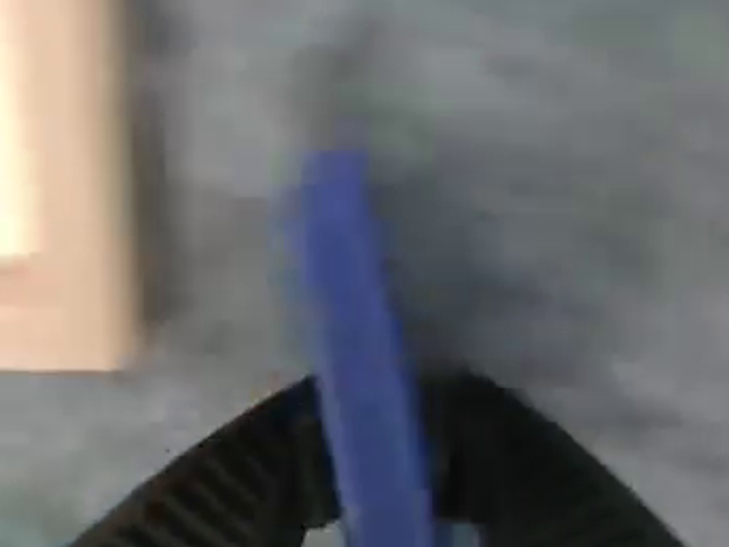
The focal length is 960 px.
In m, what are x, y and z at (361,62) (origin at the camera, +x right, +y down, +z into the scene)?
(0.000, -0.023, 0.104)

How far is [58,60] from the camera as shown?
0.332 feet

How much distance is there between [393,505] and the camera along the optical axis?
0.105 metres

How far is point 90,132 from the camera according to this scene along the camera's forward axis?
0.104 meters

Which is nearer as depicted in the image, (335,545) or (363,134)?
(363,134)

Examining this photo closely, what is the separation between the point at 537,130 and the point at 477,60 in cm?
1.1

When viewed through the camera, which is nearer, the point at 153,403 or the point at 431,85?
the point at 431,85

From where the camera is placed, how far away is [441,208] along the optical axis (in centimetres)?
11.1

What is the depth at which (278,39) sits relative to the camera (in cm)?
10.4

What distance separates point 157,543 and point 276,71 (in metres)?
0.051

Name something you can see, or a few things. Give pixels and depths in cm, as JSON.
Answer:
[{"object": "tray", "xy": [79, 81], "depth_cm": 10.2}]

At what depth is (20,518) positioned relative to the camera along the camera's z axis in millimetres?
136

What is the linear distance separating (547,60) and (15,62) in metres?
0.056

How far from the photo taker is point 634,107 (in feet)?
0.344

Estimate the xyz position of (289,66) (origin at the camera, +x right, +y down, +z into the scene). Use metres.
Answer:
(-0.008, -0.023, 0.105)

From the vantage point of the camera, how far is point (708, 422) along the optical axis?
0.123 metres

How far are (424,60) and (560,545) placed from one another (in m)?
0.052
